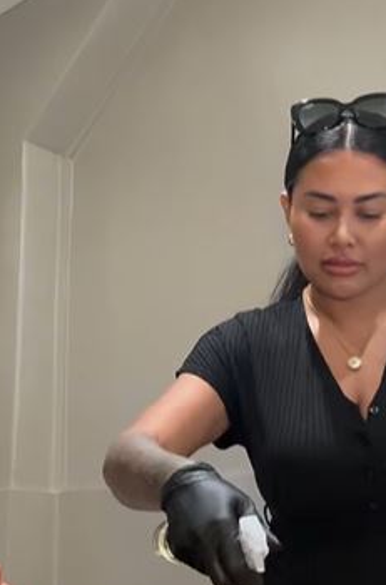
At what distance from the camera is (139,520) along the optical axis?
202cm

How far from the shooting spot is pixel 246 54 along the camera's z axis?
210cm

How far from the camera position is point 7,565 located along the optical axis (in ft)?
6.93

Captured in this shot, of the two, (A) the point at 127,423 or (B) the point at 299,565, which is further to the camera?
(A) the point at 127,423

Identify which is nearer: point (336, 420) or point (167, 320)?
point (336, 420)

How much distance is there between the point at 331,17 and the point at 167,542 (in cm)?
125

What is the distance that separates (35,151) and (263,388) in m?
1.35

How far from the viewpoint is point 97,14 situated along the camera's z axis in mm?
2304

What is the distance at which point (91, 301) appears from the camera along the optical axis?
230cm

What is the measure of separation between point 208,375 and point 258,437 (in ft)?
0.34

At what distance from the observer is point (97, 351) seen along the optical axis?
2.25 meters

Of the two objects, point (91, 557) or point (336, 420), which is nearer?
point (336, 420)

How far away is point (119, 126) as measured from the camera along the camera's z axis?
235 cm

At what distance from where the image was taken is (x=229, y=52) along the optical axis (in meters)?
2.14

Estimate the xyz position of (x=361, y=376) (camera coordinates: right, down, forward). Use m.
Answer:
(0.20, 0.10, 1.22)

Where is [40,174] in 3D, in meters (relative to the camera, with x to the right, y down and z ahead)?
(-0.37, -0.28, 2.42)

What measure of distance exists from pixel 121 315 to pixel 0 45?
2.69 ft

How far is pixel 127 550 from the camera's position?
2023mm

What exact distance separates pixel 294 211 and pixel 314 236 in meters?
0.05

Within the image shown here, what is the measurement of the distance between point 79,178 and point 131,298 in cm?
40

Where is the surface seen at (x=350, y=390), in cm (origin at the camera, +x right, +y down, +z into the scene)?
(19, 12, 121)
